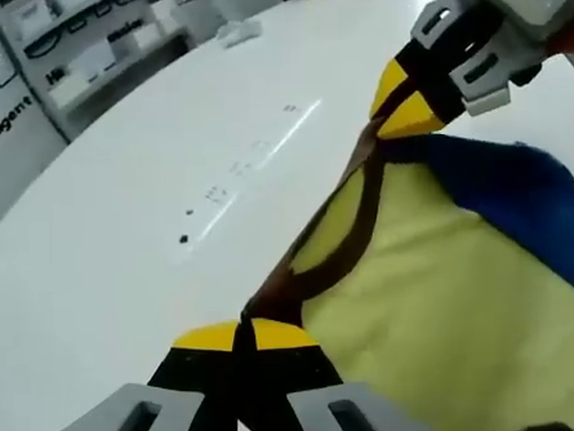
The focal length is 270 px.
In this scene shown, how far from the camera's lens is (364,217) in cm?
21.0

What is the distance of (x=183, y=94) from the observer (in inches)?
19.66

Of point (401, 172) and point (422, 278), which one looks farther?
point (401, 172)

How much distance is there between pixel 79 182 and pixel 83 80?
4.901 feet

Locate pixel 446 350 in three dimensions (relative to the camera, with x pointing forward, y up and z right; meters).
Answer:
(0.142, -0.089, 0.107)

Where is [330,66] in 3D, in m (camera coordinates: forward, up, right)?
(0.426, 0.257, 0.084)

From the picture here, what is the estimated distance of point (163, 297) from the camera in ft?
0.714

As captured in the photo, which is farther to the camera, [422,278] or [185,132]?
[185,132]

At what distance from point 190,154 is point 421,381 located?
35.6 cm

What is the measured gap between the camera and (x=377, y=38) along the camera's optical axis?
19.04 inches

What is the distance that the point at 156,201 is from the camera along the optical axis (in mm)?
301

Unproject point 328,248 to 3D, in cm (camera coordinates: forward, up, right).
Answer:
(19.4, -2.4, 3.0)

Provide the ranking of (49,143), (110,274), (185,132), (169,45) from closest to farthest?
(110,274), (185,132), (49,143), (169,45)

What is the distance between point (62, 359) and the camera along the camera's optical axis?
7.22 inches

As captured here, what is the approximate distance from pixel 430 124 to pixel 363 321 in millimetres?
131

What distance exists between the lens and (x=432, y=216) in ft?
0.669

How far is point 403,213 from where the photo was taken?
8.30 inches

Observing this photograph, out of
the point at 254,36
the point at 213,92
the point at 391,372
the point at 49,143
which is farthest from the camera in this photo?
the point at 49,143

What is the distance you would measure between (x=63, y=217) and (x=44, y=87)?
6.751 feet

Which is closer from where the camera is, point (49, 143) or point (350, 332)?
point (350, 332)

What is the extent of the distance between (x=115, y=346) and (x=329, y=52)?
57.5 centimetres

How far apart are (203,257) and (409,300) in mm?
175

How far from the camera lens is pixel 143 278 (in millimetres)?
234
